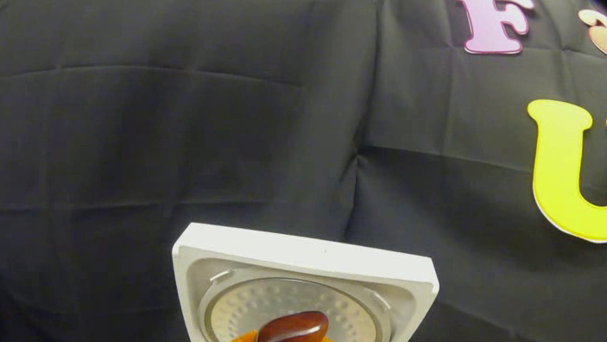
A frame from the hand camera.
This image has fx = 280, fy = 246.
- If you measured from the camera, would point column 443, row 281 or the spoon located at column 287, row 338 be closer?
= spoon located at column 287, row 338
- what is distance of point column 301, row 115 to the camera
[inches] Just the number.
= 30.8
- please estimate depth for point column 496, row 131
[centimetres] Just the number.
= 52.2
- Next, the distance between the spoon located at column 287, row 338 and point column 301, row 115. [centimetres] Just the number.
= 73.9
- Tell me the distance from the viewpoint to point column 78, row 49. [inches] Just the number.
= 21.4
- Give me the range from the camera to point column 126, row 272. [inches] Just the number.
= 27.2
